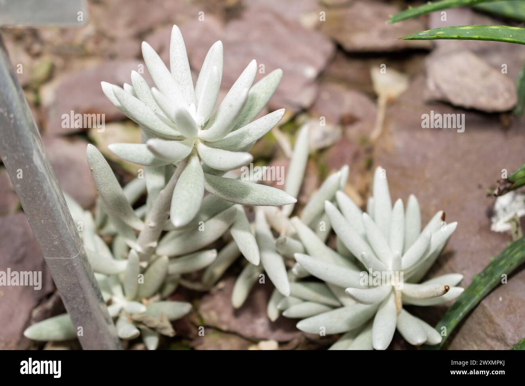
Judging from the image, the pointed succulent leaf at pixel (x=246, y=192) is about 39 mm long.
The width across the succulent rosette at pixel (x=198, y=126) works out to 83 mm.
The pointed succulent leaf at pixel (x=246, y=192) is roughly 9 mm across.
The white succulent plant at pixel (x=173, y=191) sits 307 mm from the camera.
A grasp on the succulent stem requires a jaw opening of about 8 mm.
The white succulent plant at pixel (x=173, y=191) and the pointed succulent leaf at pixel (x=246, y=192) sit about 33 mm from each other.
